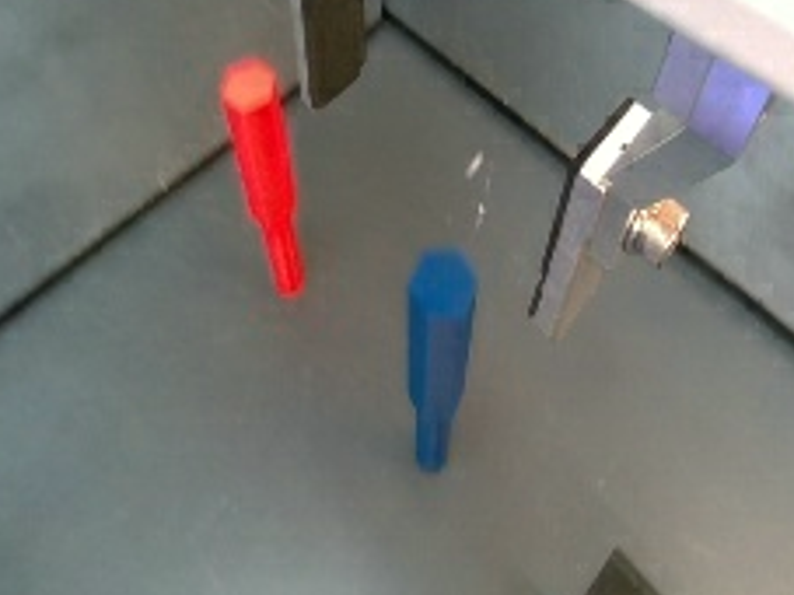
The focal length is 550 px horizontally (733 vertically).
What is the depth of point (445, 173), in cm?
33.5
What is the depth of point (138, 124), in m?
0.313
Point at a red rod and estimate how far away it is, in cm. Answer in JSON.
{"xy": [264, 176], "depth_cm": 23.6}
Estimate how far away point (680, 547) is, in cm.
23.5
